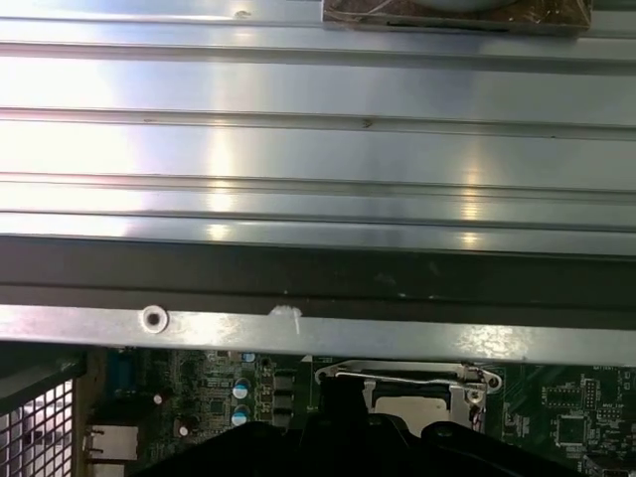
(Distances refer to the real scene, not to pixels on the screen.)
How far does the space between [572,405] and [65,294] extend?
0.822ft

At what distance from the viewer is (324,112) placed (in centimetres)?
23.8

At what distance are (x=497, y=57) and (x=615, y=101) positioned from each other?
0.076 metres

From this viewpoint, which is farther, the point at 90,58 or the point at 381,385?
the point at 90,58

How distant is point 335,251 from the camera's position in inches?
2.68

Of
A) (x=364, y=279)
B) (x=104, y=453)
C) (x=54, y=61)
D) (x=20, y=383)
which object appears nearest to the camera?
(x=364, y=279)

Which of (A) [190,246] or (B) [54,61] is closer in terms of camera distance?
(A) [190,246]

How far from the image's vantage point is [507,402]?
216 millimetres

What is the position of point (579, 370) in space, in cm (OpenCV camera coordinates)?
(14.6, 7.0, 21.5)

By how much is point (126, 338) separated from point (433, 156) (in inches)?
8.38

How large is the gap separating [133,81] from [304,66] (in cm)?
10.4

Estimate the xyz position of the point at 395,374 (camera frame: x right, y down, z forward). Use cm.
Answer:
(4.3, 7.1, 21.3)

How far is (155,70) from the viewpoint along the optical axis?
237mm

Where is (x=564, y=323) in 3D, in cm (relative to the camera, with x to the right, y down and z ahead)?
(4.3, 1.4, 6.8)

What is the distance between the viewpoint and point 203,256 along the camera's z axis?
0.067 m

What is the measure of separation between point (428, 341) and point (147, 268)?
0.050 m

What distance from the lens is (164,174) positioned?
0.792 feet

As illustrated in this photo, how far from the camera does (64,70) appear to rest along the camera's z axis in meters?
0.236

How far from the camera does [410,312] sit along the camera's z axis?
6.8 cm

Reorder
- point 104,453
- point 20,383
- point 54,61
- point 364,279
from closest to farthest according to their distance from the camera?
1. point 364,279
2. point 20,383
3. point 104,453
4. point 54,61

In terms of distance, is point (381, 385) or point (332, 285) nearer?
point (332, 285)

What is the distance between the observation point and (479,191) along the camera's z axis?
0.241 metres

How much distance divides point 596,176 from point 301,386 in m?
0.215
